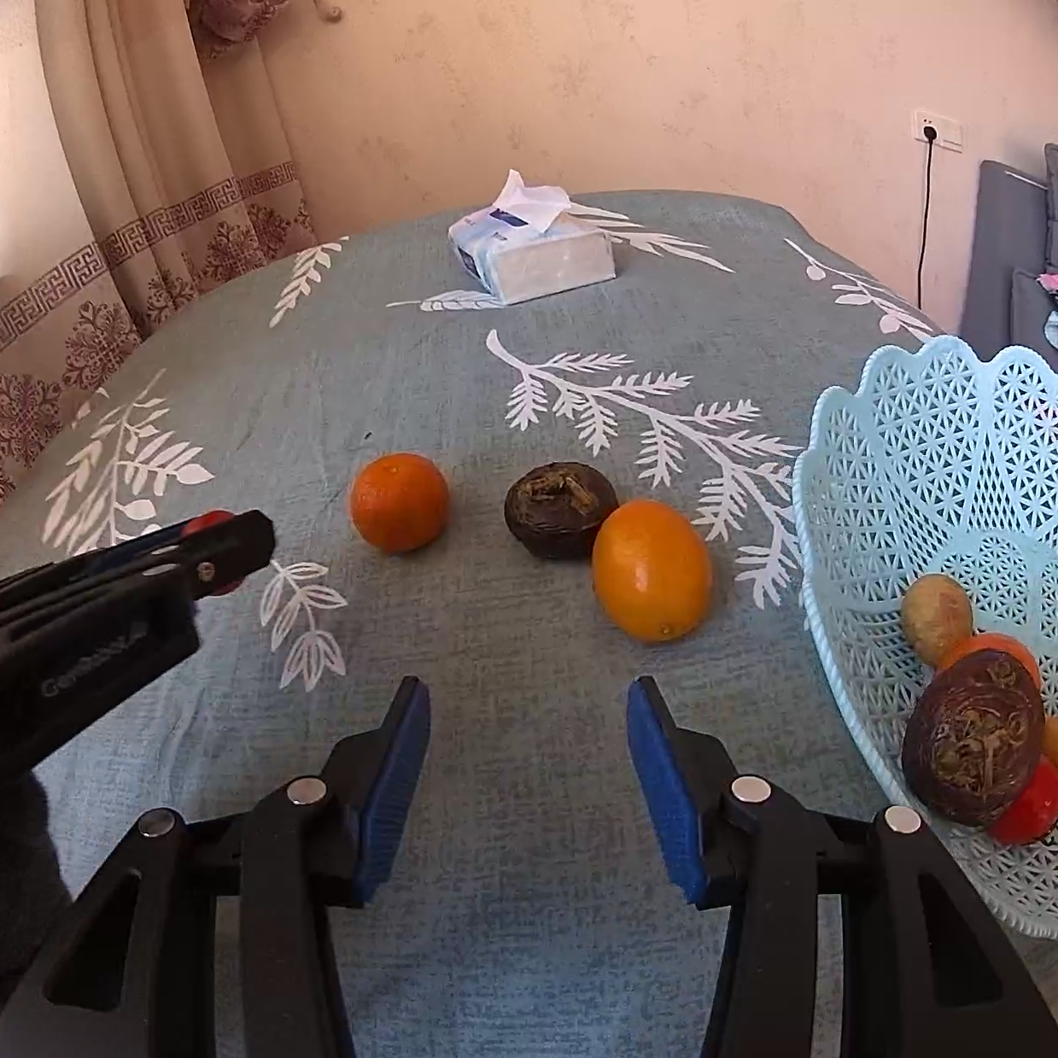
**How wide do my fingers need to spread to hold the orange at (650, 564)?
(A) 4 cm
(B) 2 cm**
(A)

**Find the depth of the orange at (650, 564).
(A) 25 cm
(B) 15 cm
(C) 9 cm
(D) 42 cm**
(B)

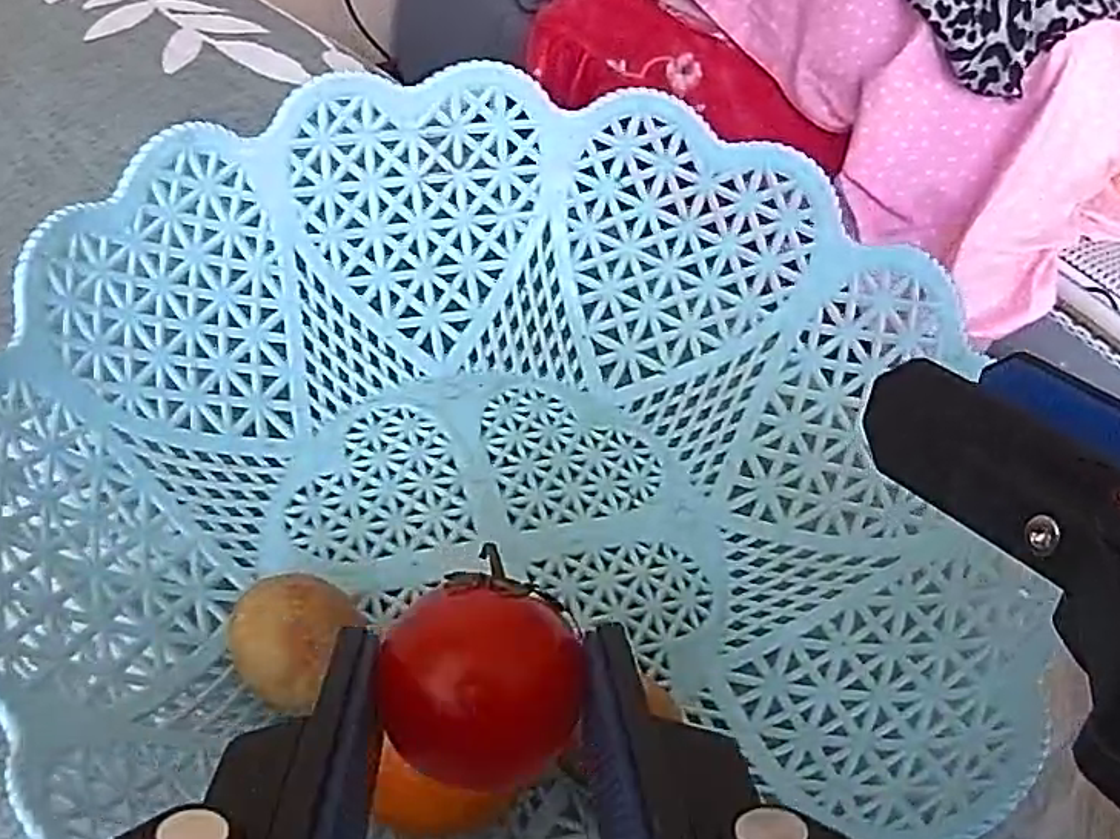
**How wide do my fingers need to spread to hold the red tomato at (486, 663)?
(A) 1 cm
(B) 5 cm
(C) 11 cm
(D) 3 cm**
(D)

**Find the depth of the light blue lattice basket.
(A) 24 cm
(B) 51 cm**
(A)

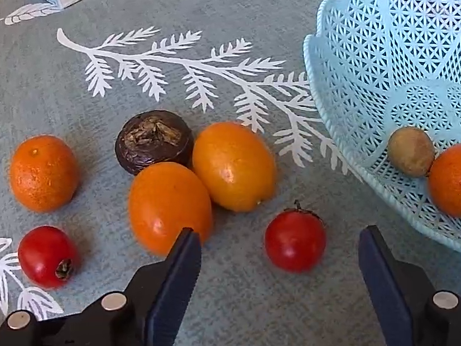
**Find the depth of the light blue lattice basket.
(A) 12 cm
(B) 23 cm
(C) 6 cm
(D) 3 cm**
(B)

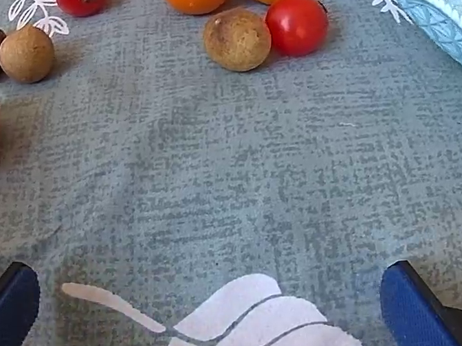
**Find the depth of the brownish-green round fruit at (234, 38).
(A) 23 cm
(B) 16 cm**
(B)

